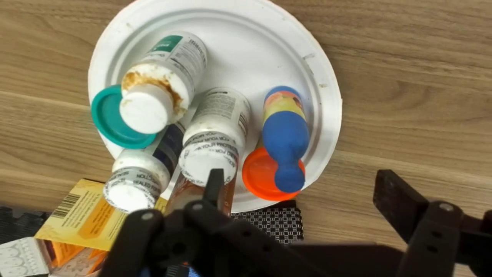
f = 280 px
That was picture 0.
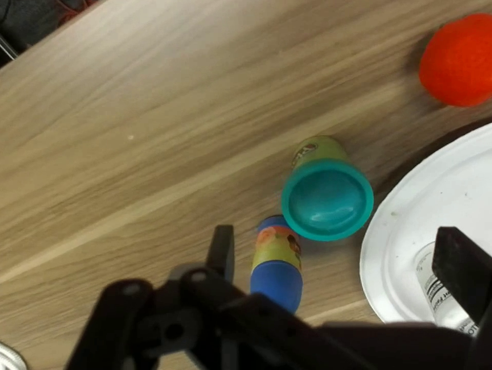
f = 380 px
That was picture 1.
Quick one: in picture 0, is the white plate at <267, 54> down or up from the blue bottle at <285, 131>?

up

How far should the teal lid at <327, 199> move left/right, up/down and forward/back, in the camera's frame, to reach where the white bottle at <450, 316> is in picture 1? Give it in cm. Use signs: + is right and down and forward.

[8.1, 7.4, 2.3]

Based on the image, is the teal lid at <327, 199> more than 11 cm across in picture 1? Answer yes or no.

no

